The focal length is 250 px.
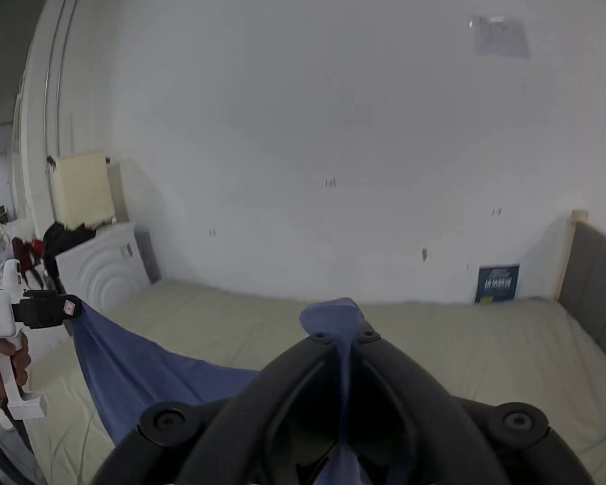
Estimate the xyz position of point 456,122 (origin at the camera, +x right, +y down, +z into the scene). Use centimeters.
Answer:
(50.3, -39.7, 64.8)

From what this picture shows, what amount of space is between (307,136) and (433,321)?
2.651 ft

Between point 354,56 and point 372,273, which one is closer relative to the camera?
point 354,56

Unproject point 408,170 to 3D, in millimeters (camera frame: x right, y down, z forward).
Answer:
(356, -246, 770)

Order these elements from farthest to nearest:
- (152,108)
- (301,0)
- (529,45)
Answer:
(152,108), (301,0), (529,45)

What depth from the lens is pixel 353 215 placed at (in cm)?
89.8

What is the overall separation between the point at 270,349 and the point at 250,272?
0.451 m

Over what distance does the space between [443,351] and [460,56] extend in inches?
38.27

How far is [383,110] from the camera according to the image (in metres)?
0.728

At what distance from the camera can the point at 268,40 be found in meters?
0.762

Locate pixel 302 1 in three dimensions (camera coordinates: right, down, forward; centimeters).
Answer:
(-5.2, -91.7, 65.7)

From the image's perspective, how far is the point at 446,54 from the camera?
569 mm

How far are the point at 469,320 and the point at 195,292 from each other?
4.149 feet

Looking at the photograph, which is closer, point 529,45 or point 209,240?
point 529,45

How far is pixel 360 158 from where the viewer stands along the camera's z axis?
0.814 metres

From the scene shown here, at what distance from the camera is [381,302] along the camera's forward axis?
38.72 inches

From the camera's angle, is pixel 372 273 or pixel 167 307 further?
pixel 167 307

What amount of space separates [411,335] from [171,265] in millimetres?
1330

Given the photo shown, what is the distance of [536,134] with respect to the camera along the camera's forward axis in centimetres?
53.8

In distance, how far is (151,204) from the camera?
4.256ft

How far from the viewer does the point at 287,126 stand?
2.842 ft

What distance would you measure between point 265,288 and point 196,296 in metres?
0.375

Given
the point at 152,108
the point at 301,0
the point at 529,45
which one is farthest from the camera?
the point at 152,108
